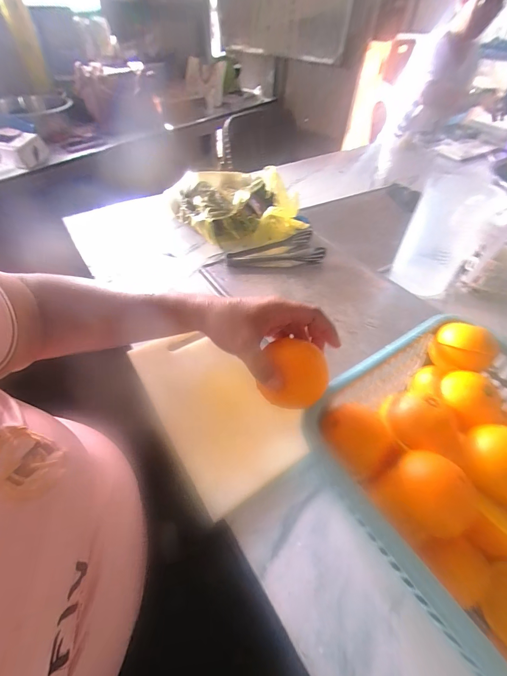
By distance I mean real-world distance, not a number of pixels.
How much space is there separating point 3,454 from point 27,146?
51.25 inches

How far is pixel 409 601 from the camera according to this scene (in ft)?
1.032

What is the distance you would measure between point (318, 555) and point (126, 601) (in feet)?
0.673

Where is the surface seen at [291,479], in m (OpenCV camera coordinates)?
(0.050, 0.187, 0.395)

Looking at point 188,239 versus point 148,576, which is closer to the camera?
point 148,576

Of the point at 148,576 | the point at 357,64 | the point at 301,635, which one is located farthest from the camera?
the point at 357,64

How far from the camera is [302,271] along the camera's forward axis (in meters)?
0.710

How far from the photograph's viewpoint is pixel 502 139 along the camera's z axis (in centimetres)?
139.5

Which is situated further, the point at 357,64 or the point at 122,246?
the point at 357,64

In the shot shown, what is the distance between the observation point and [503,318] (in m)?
0.616

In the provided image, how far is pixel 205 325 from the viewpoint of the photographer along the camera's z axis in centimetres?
30.3

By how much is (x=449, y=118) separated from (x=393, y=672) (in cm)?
211.8

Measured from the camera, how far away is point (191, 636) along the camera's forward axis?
0.521 meters

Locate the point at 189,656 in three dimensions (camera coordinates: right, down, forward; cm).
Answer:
(-10.7, 53.2, 50.1)

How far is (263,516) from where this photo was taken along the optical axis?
0.367 metres

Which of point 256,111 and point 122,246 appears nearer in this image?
point 122,246

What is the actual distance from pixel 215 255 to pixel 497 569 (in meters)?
0.687

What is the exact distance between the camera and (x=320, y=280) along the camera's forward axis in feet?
2.308

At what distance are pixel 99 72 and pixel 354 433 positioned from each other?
1.748 m

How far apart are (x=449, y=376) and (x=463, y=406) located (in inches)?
1.51

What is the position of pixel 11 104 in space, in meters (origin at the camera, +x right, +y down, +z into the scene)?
(-1.051, -1.016, 1.301)

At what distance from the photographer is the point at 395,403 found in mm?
340

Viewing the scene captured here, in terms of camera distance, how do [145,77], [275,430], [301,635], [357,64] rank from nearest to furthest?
[301,635]
[275,430]
[145,77]
[357,64]
